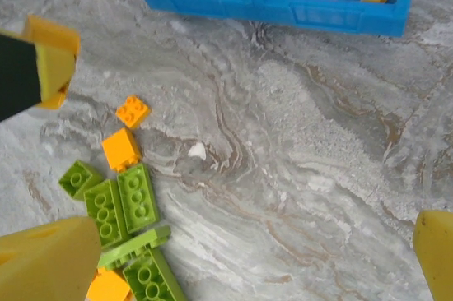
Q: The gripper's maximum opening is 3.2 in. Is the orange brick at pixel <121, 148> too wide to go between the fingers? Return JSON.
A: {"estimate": false}
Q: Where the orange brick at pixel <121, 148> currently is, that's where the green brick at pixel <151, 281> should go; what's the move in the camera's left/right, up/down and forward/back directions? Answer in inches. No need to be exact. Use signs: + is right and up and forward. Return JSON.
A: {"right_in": -2, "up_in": 4, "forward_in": 3}
